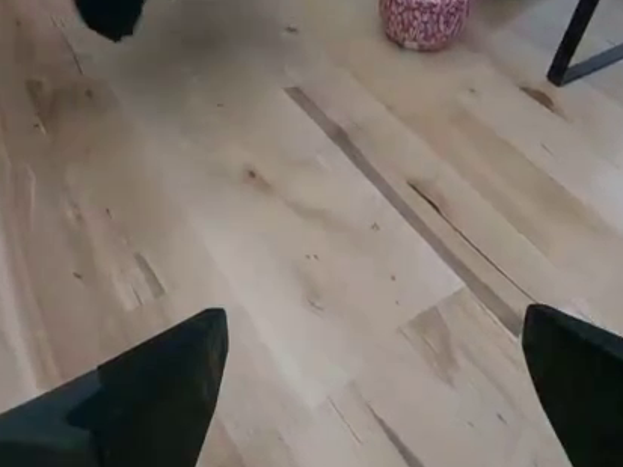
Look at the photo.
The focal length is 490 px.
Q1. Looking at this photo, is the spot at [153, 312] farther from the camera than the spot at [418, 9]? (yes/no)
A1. no

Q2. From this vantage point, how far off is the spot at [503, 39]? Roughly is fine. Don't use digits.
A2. three hundred forty-three millimetres

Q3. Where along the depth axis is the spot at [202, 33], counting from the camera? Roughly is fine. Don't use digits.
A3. three hundred forty-one millimetres

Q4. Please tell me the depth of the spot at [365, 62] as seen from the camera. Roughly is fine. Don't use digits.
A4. three hundred twenty-four millimetres

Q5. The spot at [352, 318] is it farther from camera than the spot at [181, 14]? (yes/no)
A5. no

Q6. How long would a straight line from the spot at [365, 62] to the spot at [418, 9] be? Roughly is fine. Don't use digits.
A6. forty-six millimetres

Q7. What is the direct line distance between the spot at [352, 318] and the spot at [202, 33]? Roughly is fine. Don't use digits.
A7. two hundred thirty-eight millimetres

